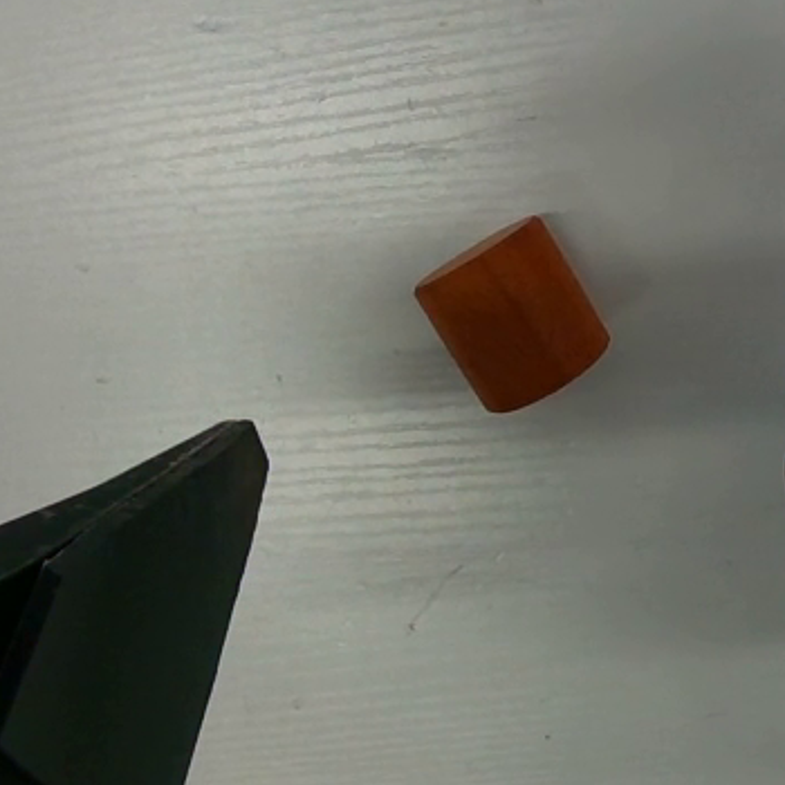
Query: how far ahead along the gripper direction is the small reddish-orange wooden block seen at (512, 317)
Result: Approximately 0.027 meters.
